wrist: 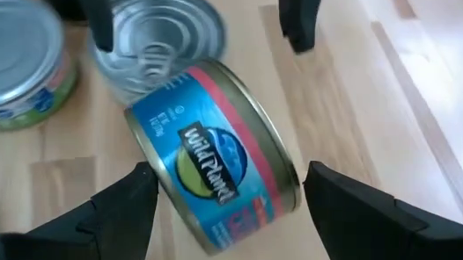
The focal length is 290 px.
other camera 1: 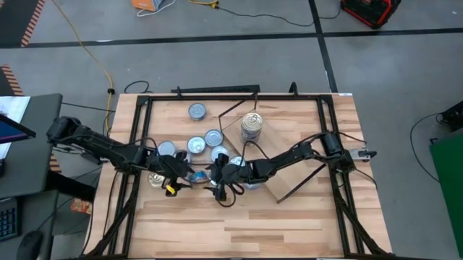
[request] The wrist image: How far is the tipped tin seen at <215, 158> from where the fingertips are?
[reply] 14 millimetres
